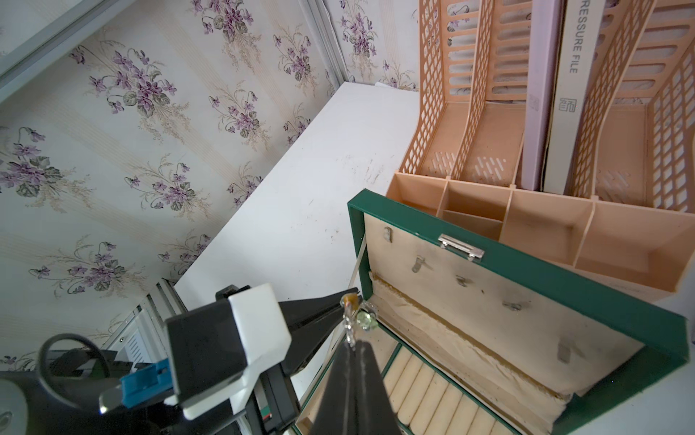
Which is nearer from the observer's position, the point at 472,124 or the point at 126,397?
the point at 126,397

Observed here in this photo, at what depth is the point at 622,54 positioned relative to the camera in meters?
0.29

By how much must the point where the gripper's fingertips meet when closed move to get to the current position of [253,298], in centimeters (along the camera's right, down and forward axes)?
(-4.5, -1.6, 1.6)

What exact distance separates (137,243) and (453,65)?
752mm

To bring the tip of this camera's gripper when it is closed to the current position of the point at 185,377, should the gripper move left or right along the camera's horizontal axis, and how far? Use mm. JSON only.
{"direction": "left", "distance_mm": 61}

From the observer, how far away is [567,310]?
16.5cm

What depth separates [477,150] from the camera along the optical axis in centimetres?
46.3

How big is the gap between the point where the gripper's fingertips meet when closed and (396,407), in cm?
24.4

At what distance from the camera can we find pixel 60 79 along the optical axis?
386 millimetres

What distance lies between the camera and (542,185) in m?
0.30

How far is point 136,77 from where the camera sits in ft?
1.47

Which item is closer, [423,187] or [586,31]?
[586,31]

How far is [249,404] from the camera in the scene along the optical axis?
0.16m

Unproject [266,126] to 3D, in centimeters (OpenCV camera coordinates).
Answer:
(-22.9, -22.8, 66.7)

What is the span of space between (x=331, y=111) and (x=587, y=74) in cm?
58.5

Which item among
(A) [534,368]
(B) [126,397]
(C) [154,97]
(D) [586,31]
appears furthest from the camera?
(C) [154,97]

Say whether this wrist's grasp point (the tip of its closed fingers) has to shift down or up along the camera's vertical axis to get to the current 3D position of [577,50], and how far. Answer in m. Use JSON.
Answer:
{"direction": "up", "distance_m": 0.167}

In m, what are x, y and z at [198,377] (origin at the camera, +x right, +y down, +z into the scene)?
(-0.057, 0.056, 0.091)

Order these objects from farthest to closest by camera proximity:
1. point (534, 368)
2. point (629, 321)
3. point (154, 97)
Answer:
point (154, 97) > point (534, 368) > point (629, 321)

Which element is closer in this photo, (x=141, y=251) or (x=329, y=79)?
(x=141, y=251)

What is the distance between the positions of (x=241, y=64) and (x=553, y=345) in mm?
702

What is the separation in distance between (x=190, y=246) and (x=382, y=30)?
69.8cm

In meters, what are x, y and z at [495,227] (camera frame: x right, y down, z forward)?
(0.200, 0.014, 0.336)

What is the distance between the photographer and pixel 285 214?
56.2 cm

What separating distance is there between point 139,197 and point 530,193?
702 mm

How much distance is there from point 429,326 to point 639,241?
0.27 m

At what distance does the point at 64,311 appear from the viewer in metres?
0.49
